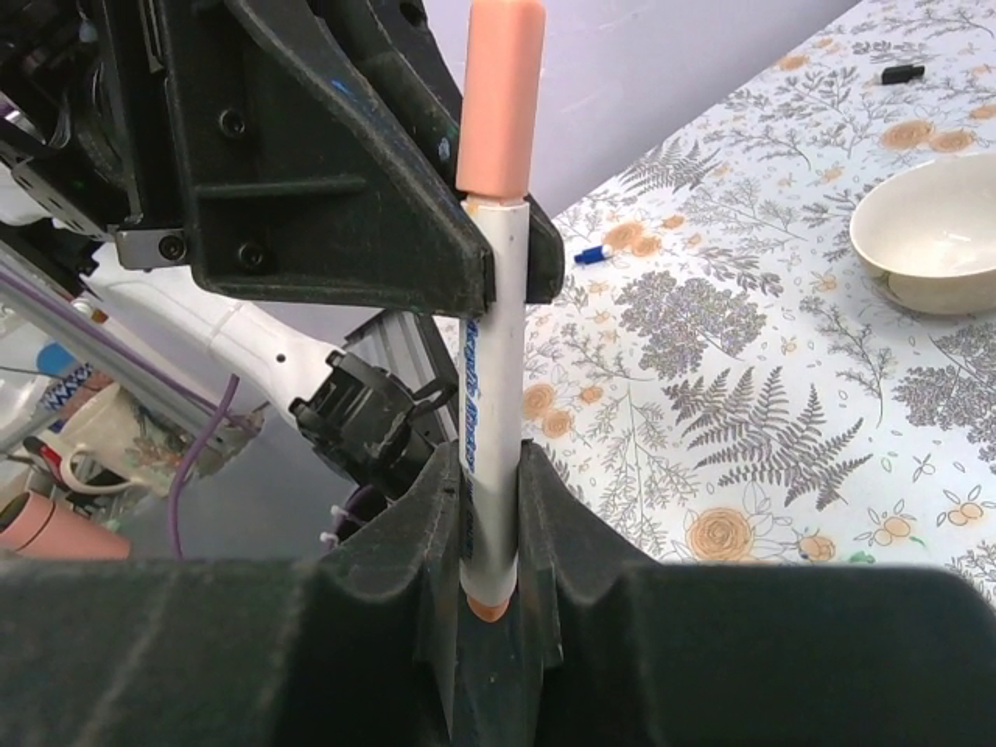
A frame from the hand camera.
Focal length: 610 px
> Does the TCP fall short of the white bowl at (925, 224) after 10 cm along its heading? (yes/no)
Yes
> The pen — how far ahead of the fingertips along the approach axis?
2.0 cm
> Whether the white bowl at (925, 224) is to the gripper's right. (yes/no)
Yes
